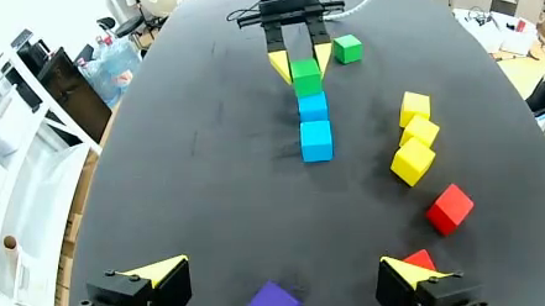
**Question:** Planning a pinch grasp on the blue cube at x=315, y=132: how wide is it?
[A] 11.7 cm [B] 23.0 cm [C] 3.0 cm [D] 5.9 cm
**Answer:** C

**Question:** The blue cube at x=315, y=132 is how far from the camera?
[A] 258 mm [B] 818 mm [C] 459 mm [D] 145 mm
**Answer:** A

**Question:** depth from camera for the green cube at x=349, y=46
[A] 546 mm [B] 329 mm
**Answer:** B

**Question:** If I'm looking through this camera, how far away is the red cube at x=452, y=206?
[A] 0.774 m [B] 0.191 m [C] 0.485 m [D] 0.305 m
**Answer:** B

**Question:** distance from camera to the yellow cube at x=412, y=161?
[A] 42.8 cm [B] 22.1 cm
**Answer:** B

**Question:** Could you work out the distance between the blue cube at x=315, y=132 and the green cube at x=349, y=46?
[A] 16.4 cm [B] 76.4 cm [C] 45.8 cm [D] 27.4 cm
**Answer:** A

